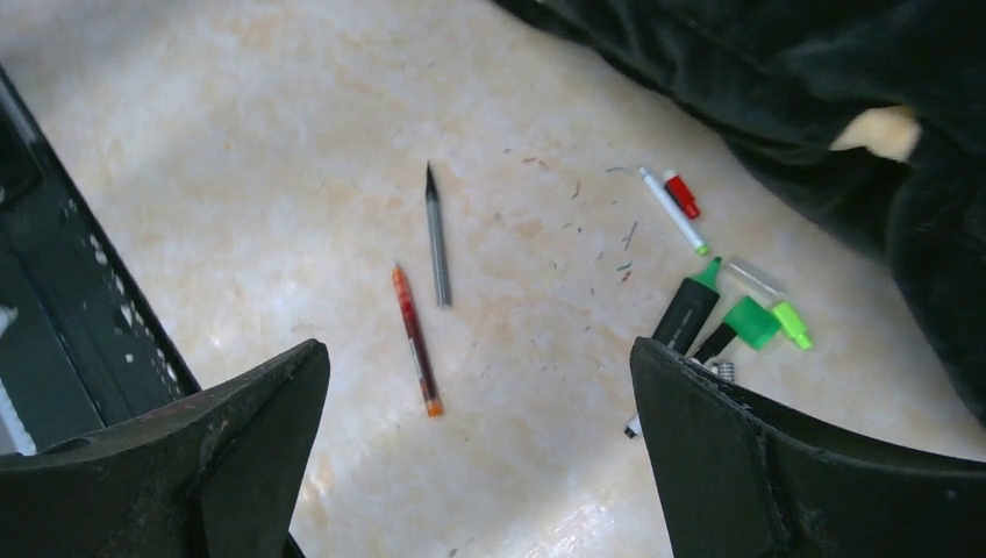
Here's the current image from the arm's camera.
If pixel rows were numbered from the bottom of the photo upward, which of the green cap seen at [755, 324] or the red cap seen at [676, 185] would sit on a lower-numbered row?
The green cap
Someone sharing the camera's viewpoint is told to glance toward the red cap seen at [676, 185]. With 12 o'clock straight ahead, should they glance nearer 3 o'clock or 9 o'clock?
3 o'clock
